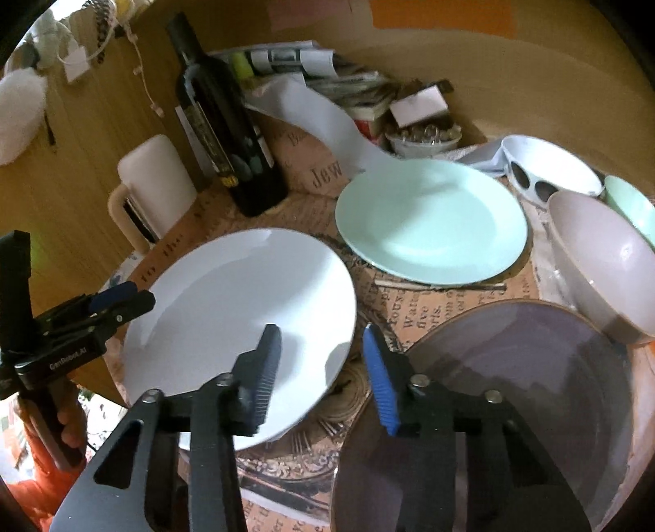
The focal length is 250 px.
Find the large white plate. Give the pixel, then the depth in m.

(245,299), 0.200 meters

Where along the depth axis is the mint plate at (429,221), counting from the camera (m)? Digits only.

0.214

